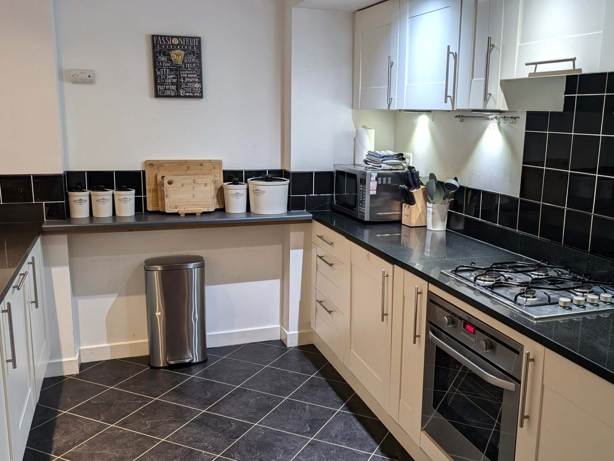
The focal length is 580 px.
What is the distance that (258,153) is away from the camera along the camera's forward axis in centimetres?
374

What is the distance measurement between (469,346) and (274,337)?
213 centimetres

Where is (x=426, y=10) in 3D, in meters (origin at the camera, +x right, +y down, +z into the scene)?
(0.58, -1.06, 2.80)

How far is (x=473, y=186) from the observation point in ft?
9.84

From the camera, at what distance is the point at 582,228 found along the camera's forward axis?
2.28 metres

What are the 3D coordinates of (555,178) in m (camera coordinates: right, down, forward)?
(1.04, -0.22, 2.42)

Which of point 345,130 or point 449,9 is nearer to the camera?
point 449,9

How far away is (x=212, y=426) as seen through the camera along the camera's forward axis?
286 cm

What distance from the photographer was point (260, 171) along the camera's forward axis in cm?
374

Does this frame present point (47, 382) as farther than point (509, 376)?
Yes

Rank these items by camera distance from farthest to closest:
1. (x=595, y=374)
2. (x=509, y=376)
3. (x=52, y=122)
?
(x=52, y=122) > (x=509, y=376) > (x=595, y=374)

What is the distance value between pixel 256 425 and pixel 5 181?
1.90 metres

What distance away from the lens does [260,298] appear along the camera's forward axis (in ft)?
12.7

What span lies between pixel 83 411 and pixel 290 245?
1.52 meters

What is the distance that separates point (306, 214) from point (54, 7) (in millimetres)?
1834

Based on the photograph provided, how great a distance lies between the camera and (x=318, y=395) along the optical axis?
3.16m

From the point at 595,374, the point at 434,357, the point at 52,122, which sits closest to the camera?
the point at 595,374

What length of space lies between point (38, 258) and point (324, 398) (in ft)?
5.61

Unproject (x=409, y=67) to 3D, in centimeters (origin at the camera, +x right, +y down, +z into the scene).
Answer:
(53, -84, 301)

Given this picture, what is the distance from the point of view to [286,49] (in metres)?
3.64

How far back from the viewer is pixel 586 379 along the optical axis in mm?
1486

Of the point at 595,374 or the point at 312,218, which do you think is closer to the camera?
the point at 595,374

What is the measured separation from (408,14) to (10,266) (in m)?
2.22
